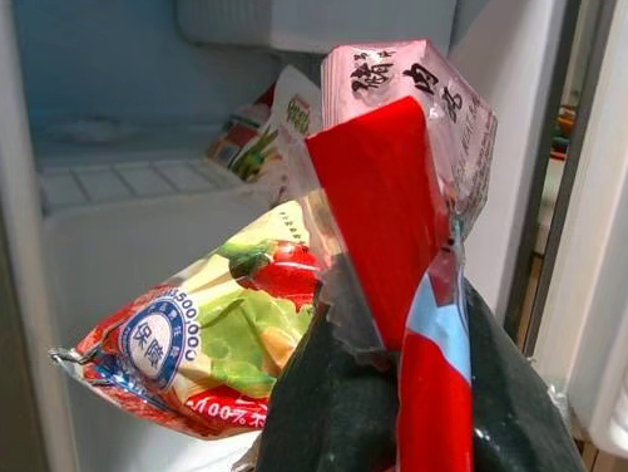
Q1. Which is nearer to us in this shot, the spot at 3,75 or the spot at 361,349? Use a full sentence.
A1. Between the spot at 3,75 and the spot at 361,349, the one that comes first in depth is the spot at 361,349.

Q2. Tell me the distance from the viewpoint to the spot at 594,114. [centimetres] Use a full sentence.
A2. From the lens, the spot at 594,114 is about 37 centimeters away.

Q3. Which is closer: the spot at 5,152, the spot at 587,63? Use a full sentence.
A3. Of the spot at 587,63 and the spot at 5,152, the one nearer the lens is the spot at 5,152.

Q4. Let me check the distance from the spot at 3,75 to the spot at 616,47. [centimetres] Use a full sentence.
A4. In the real scene, the spot at 3,75 and the spot at 616,47 are separated by 37 centimeters, point to point.

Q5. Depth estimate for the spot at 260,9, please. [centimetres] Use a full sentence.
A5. The spot at 260,9 appears at a camera distance of 37 centimeters.

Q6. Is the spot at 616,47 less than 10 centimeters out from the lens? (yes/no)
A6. no

